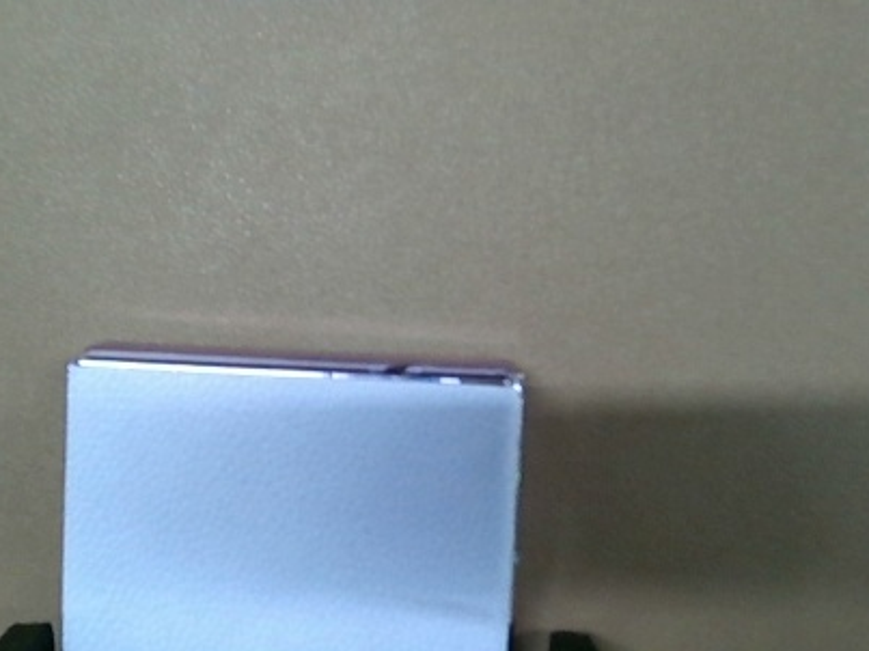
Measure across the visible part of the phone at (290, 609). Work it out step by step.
Actual size ≈ 7.4 cm
Edges: (63, 597), (508, 621)
Size in pixels = √((508 - 63)² + (621 - 597)²) = 446 px
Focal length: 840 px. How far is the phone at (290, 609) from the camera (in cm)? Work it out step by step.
Depth = focal length · actual size / size in pixels = 840 · 7.4 / 446 = 13.9 cm
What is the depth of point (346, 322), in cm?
15.0
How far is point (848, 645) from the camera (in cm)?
13.9
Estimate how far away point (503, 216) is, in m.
0.145
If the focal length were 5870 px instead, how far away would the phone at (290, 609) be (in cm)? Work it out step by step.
Depth = focal length · actual size / size in pixels = 5870 · 7.4 / 446 = 97.4 cm
